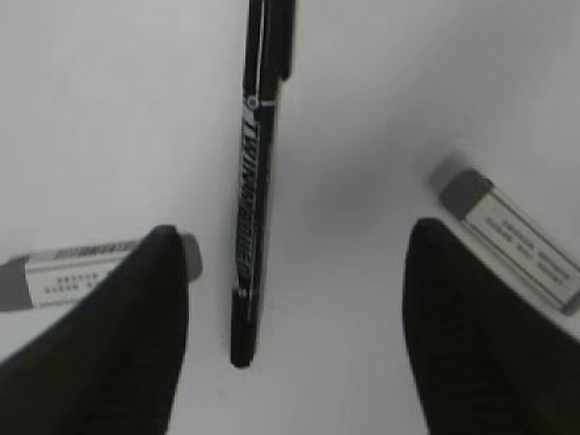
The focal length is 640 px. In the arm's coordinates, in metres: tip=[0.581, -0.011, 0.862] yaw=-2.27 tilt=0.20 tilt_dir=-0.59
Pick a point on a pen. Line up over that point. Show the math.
Pen: at (263, 137)
Going straight down, the gripper lands at: (300, 153)
Error right in the image ≈ -0.011 m
Error up in the image ≈ 0.007 m
Image right, in the arm's axes = (cos(yaw), sin(yaw)) = (cos(-2.27), sin(-2.27)) = (-0.644, -0.765)
Image up, in the arm's axes = (-sin(yaw), cos(yaw)) = (0.765, -0.644)
Move = error right · image right + error up · image up = -0.011 · (-0.644, -0.765) + 0.007 · (0.765, -0.644) = (0.012, 0.004) m
Target = tip + move = (0.581, -0.011) + (0.012, 0.004) = (0.593, -0.007) m
Distance to move = √(0.012² + 0.004²) = 0.013 m
Lined up already (within 0.02 m)? 0.013 < 0.02, so yes
